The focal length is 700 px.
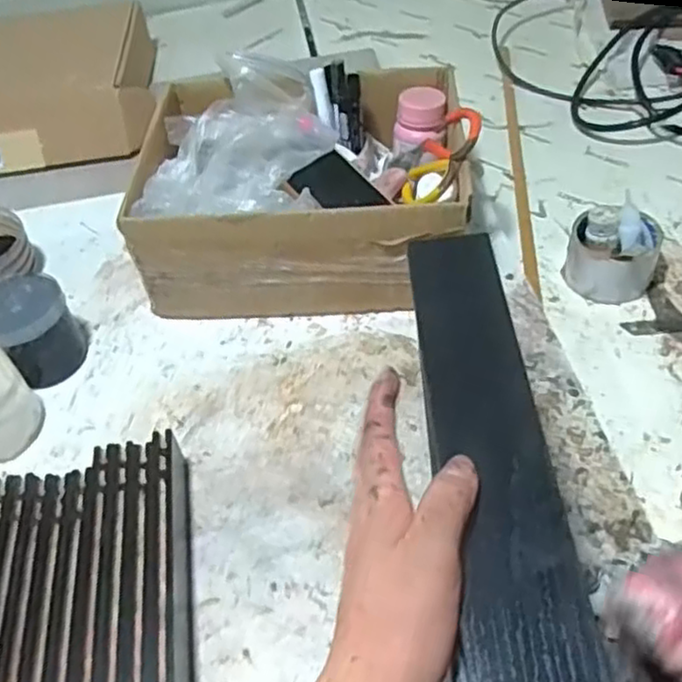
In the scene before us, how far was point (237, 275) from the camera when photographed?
2.136ft

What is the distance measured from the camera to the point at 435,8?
3.788ft

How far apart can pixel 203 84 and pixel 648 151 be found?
0.541 metres

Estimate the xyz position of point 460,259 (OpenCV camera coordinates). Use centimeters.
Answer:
(7.1, -4.8, 41.4)

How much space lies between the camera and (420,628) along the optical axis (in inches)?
9.95

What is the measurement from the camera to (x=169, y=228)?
61.4 centimetres

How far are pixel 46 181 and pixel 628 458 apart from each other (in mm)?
795

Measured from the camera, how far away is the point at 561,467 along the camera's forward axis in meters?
0.550

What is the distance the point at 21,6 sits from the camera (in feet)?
3.703

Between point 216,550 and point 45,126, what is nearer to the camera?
point 216,550

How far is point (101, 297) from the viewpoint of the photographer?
2.441 ft

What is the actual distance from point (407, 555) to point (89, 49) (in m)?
1.182

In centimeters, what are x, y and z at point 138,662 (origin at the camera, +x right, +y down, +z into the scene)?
(-12.5, 19.7, 42.8)

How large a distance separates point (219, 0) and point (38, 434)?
0.914m

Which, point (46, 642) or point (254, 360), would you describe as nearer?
point (46, 642)

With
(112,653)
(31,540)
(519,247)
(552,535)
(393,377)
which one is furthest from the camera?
(519,247)

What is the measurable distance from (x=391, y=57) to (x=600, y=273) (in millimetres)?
560

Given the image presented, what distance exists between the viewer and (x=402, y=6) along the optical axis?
1.180 m

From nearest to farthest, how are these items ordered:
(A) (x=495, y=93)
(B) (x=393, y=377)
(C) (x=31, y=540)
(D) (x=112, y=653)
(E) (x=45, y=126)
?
(B) (x=393, y=377), (D) (x=112, y=653), (C) (x=31, y=540), (A) (x=495, y=93), (E) (x=45, y=126)

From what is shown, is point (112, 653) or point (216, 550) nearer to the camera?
point (112, 653)

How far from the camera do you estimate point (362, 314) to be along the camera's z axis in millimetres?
692

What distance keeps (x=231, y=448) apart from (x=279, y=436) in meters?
0.041

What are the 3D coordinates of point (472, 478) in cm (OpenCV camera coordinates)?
(5.6, 5.8, 29.6)
